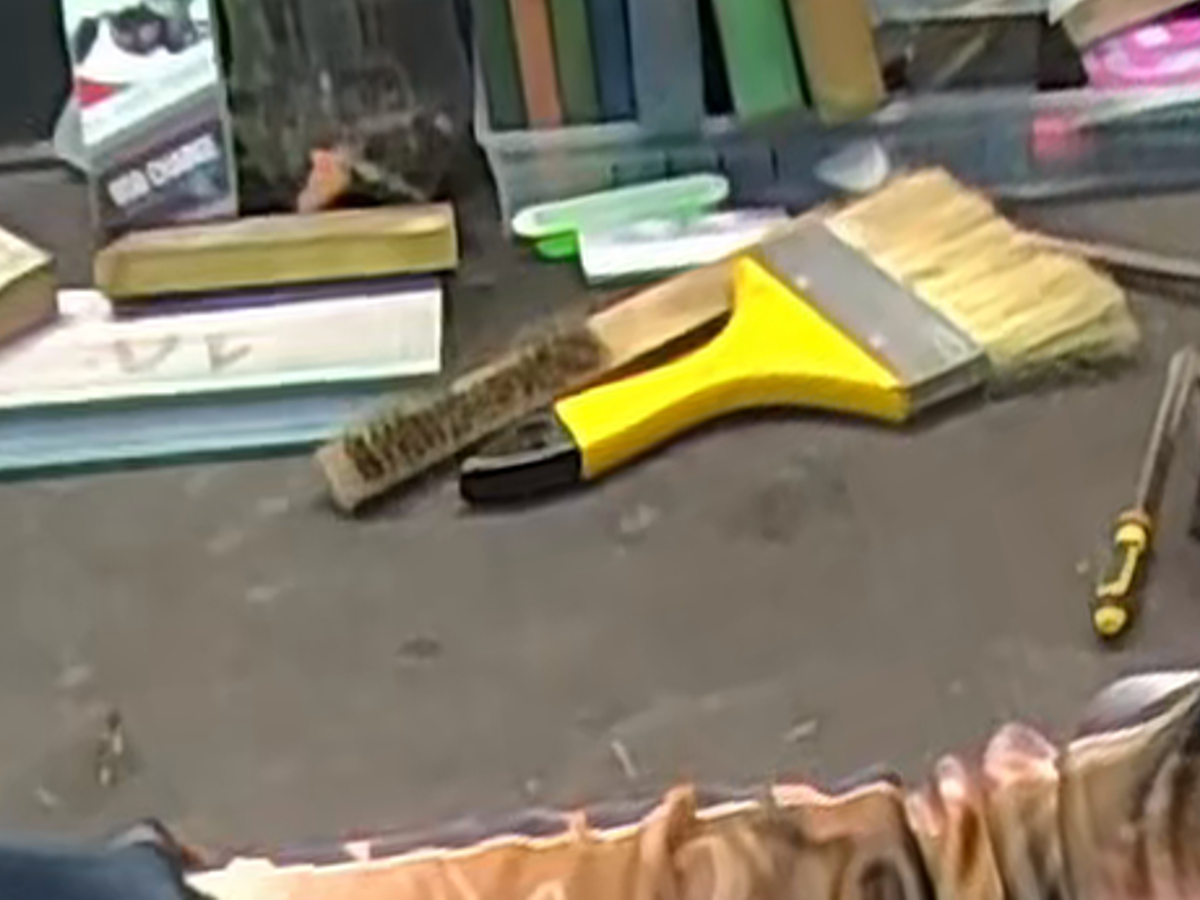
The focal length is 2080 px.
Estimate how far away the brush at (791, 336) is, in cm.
71.6
